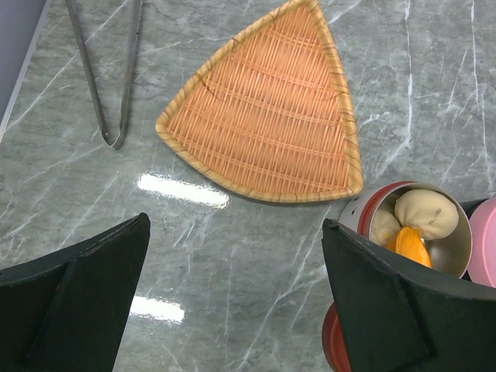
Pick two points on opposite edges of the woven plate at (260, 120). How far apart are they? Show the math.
Actual size: about 21.7 cm
Edge pixels: (158, 134), (348, 91)
Size in the image = sqrt((348 - 158)^2 + (134 - 91)^2) = 195 px
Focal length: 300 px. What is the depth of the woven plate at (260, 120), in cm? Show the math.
Distance = focal length * actual size / size in the image = 300 * 21.7 / 195 = 33.4 cm
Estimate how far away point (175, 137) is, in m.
0.32
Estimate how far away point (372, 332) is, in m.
0.09
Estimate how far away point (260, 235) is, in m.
0.35
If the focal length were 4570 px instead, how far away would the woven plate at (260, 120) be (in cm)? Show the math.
Distance = focal length * actual size / size in the image = 4570 * 21.7 / 195 = 508.6 cm
